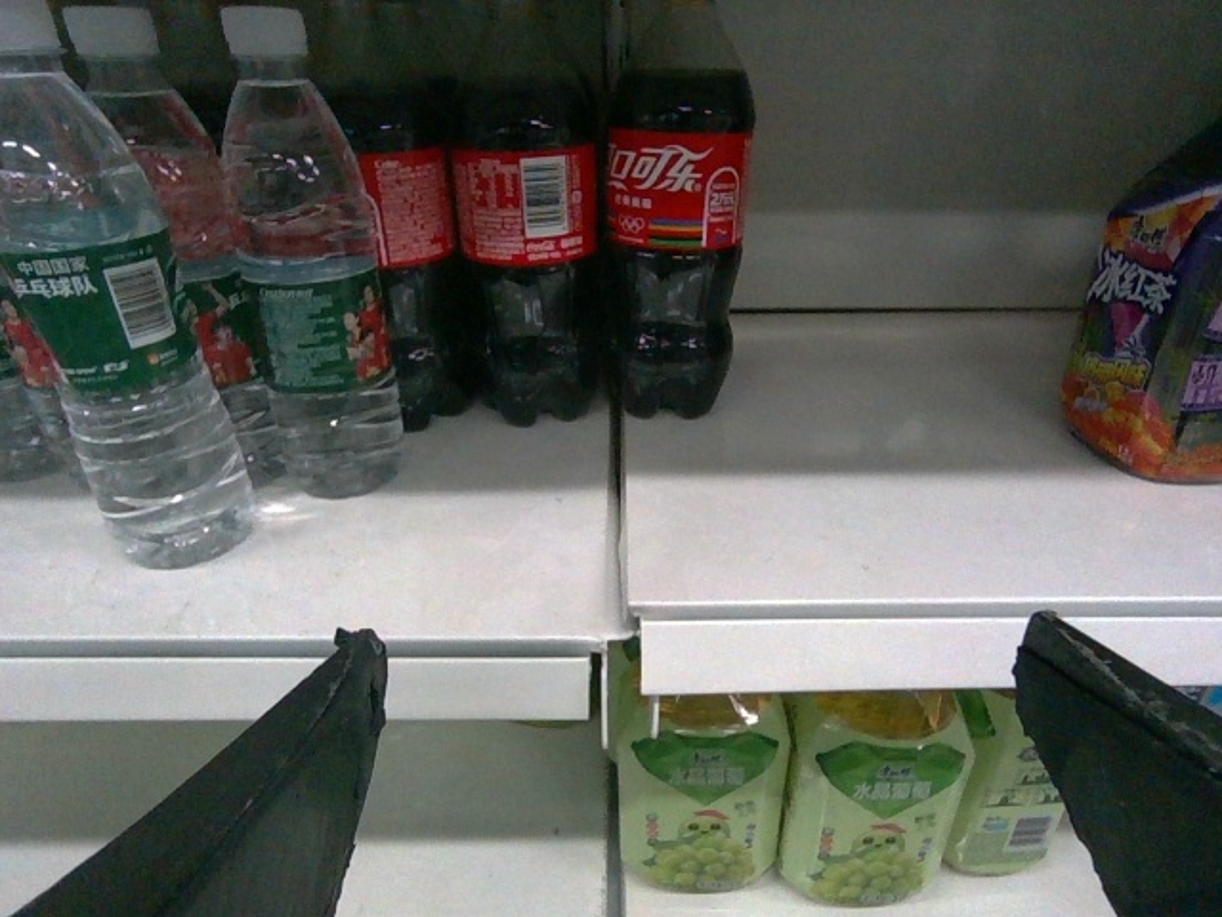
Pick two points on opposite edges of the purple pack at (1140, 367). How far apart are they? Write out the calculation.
Physical size ≈ 15.1 cm
Edges: (1140, 180), (1140, 476)
Size in pixels = 476 - 180 = 296 px
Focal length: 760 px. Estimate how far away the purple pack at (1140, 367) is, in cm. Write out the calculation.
Distance = focal length * physical size / size in pixels = 760 * 15.1 / 296 = 38.8 cm
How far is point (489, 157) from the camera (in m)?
0.39
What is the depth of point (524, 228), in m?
0.40
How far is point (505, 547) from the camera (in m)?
0.37
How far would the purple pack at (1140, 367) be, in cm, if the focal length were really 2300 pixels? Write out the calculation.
Distance = focal length * physical size / size in pixels = 2300 * 15.1 / 296 = 117.3 cm
